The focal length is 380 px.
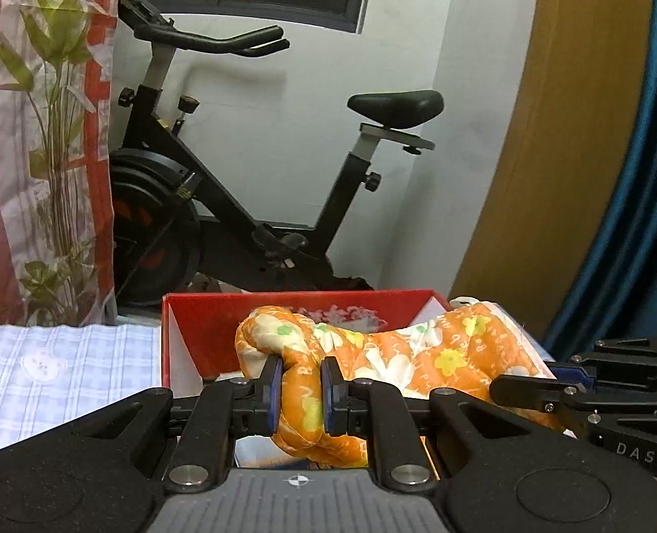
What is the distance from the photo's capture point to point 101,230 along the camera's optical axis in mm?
799

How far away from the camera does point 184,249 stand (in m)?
1.025

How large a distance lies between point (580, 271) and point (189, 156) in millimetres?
1025

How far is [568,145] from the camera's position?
0.618 metres

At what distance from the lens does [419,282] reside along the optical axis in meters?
1.118

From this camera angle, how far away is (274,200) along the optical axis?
4.151 ft

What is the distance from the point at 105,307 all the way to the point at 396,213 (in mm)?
1008

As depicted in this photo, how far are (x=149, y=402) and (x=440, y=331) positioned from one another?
0.560 feet

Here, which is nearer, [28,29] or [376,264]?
[28,29]

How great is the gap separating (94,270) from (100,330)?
1.504ft

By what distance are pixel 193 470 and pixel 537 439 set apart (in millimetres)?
69

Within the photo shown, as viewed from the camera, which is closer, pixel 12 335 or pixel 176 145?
pixel 12 335

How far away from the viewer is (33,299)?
54.8 centimetres

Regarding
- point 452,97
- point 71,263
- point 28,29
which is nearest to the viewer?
point 28,29

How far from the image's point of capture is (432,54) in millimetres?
1062

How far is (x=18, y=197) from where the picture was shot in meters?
0.467

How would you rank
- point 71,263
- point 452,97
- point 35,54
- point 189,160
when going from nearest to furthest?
1. point 35,54
2. point 71,263
3. point 189,160
4. point 452,97

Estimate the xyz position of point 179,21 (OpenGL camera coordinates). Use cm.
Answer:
(-46.4, 79.7, -95.7)

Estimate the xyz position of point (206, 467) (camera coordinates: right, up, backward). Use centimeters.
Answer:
(-2.2, -3.7, -5.9)

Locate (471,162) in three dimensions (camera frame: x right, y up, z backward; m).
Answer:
(0.363, 0.262, -0.879)

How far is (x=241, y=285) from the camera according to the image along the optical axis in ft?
3.775

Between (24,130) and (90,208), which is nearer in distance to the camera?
(24,130)

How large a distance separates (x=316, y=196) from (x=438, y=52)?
654 millimetres
